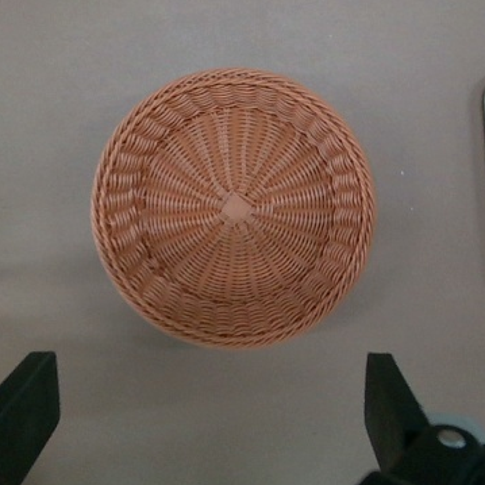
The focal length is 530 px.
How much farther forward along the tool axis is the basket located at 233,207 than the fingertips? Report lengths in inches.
16.4
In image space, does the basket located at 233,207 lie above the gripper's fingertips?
yes
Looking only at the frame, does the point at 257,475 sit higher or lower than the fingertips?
lower
